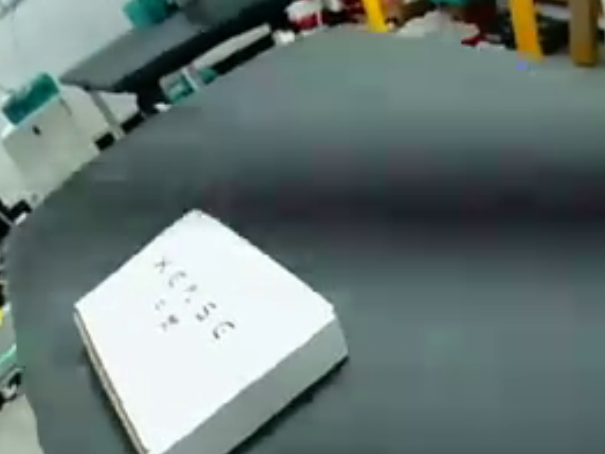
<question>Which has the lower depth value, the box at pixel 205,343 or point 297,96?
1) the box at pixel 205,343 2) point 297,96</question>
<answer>1</answer>
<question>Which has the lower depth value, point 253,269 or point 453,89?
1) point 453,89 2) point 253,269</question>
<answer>2</answer>
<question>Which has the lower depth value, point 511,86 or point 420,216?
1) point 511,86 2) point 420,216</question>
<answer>2</answer>
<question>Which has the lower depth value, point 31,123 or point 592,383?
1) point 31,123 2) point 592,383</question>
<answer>2</answer>
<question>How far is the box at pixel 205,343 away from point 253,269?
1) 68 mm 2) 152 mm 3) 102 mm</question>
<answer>1</answer>
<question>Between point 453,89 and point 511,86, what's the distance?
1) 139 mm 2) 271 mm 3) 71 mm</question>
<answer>3</answer>
